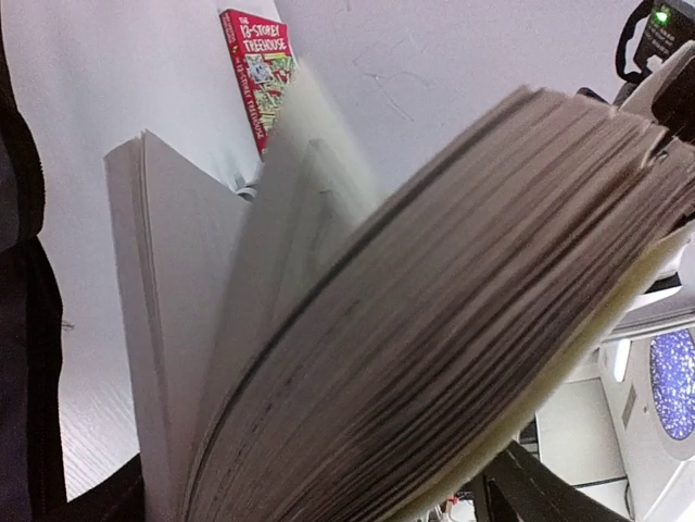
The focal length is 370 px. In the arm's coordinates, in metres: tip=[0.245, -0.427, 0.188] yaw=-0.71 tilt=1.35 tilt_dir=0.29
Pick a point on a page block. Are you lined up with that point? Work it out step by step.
Page block: pixel (413, 326)
Spot straight below the gripper: (51, 406)
Offset right in the image ~ -0.043 m, after correcting for the viewing angle (in raw pixels, the point is right of the landing spot)
Offset up in the image ~ 0.017 m
Image right, in the arm's axes = (cos(yaw), sin(yaw)) = (cos(-0.71), sin(-0.71)) = (0.758, -0.652)
Image up, in the arm's axes = (-sin(yaw), cos(yaw)) = (0.652, 0.758)
Move = offset right * image right + offset up * image up = -0.043 * (0.758, -0.652) + 0.017 * (0.652, 0.758) = (-0.022, 0.041) m
Target = tip + move = (0.245, -0.427) + (-0.022, 0.041) = (0.223, -0.386) m
Distance to move = sqrt((-0.022)**2 + 0.041**2) = 0.047 m
Lined up (within 0.02 m)? 0.047 >= 0.02, so no
